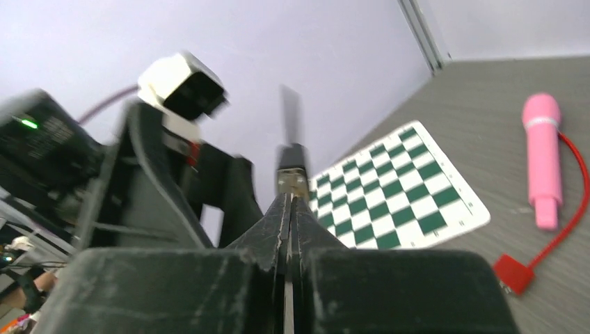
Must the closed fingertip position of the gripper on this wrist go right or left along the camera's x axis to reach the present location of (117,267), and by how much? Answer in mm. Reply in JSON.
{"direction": "left", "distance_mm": 17}

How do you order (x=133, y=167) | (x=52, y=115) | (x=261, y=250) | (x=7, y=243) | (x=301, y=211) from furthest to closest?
1. (x=7, y=243)
2. (x=52, y=115)
3. (x=133, y=167)
4. (x=301, y=211)
5. (x=261, y=250)

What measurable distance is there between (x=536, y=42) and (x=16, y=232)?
45.68 inches

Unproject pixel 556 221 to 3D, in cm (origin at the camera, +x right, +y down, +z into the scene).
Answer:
(30.0, 6.2, 34.4)

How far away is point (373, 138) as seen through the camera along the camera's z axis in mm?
746

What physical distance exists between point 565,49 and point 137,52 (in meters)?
0.835

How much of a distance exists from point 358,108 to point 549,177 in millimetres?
506

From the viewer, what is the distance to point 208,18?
0.641 m

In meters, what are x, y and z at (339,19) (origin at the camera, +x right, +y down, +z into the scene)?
(0.106, -0.364, 0.734)

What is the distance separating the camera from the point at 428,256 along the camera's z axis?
0.034 m

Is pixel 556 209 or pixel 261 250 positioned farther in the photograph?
pixel 556 209

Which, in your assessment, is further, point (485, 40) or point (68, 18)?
point (485, 40)

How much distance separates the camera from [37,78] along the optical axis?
573mm

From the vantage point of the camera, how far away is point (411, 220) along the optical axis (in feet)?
1.606

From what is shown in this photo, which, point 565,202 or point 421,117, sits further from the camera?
point 421,117

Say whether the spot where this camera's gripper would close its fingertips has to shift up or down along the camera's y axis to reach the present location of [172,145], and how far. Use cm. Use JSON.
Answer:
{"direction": "up", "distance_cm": 3.3}

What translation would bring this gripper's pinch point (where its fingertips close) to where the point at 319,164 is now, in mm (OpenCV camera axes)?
(64, -26, 684)

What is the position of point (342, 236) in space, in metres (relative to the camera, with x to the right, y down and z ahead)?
(0.085, 0.127, 0.559)

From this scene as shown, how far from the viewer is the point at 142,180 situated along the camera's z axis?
0.175 metres

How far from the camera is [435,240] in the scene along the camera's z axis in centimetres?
43.6

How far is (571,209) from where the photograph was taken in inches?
14.06

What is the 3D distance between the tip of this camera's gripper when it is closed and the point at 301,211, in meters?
0.033

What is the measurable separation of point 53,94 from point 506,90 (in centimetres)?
89.1

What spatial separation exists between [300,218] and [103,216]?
12.1 centimetres

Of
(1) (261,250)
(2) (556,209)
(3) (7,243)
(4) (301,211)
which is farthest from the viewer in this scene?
(3) (7,243)

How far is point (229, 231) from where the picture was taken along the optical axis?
9.75 inches

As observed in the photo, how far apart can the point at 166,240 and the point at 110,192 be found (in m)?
0.045
